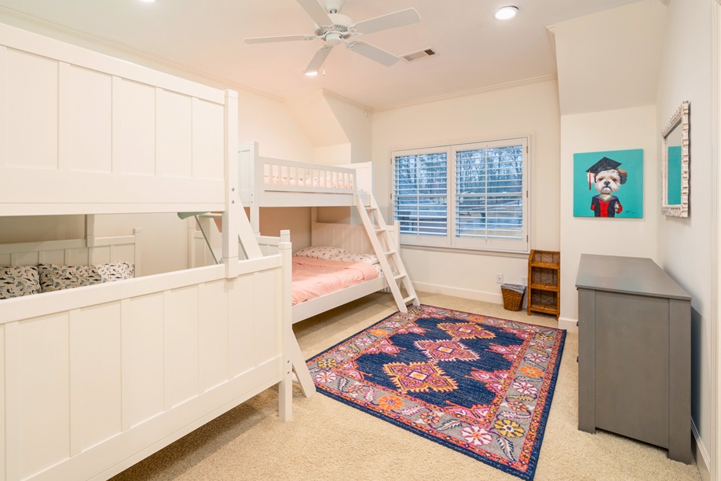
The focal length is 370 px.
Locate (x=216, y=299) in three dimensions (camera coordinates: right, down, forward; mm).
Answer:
(-692, 277, 1727)

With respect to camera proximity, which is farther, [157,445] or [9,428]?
[157,445]

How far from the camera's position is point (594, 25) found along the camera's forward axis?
9.54 ft

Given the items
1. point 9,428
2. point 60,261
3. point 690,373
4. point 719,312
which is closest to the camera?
point 9,428

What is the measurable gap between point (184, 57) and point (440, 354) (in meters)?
3.57

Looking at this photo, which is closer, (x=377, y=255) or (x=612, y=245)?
(x=612, y=245)

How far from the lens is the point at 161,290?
4.89 feet

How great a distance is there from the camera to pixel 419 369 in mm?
2869

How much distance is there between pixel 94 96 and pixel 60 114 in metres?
0.14

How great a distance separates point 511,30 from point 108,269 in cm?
366

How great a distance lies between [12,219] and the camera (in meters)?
2.65

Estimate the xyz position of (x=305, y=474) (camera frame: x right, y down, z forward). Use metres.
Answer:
(-0.26, 1.07, 1.75)

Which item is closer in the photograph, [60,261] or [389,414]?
[389,414]

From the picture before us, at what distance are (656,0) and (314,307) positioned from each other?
3444 millimetres

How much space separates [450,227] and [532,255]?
1.02 m

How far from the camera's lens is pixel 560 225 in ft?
13.3

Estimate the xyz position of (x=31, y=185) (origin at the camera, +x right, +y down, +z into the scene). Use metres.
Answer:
(-1.12, -0.19, 1.16)

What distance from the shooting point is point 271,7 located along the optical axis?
255 centimetres

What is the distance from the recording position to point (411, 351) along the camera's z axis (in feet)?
10.4

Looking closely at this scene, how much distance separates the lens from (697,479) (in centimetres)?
184

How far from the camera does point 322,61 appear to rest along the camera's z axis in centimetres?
285

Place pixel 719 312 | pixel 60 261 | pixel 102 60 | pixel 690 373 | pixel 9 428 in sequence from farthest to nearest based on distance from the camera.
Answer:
pixel 60 261
pixel 690 373
pixel 719 312
pixel 102 60
pixel 9 428

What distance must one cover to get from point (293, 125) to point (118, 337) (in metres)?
4.11
